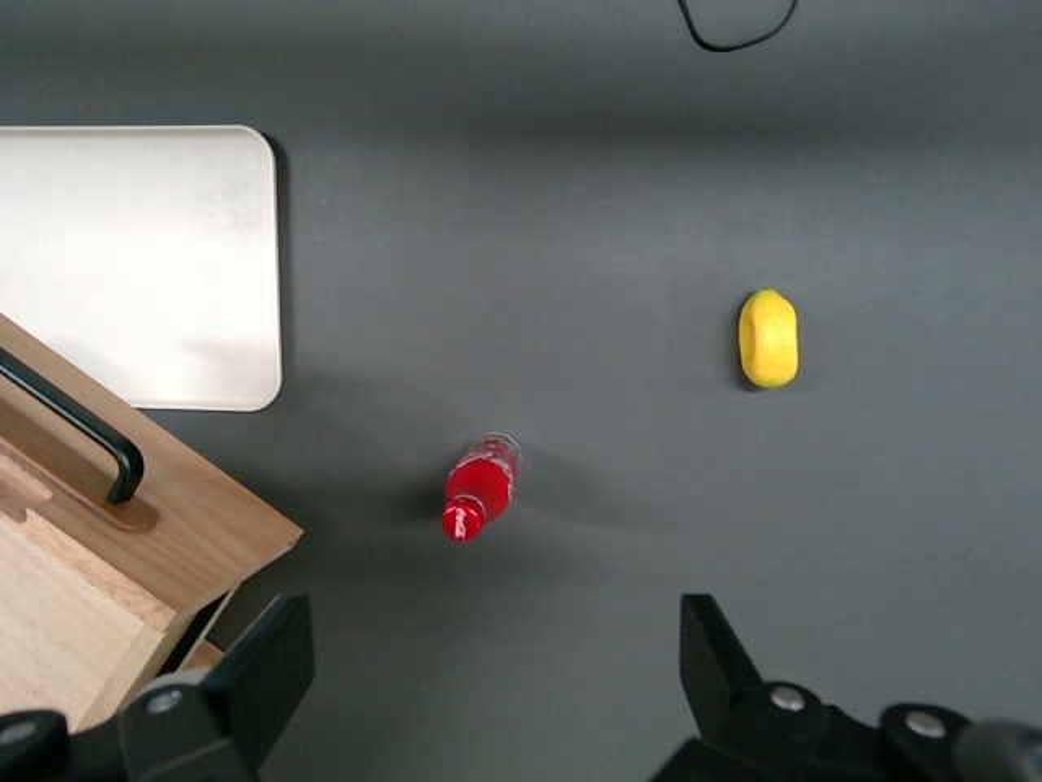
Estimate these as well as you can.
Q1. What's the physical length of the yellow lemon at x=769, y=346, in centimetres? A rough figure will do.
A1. Somewhere around 8 centimetres.

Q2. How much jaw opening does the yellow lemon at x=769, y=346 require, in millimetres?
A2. Maybe 47 millimetres.

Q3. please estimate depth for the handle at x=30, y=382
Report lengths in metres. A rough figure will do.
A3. Around 0.32 metres.

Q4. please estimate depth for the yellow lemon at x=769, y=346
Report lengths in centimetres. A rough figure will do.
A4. 53 centimetres.

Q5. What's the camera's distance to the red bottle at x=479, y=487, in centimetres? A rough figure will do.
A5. Around 46 centimetres.

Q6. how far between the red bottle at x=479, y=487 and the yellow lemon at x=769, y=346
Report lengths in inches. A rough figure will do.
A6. approx 11 inches

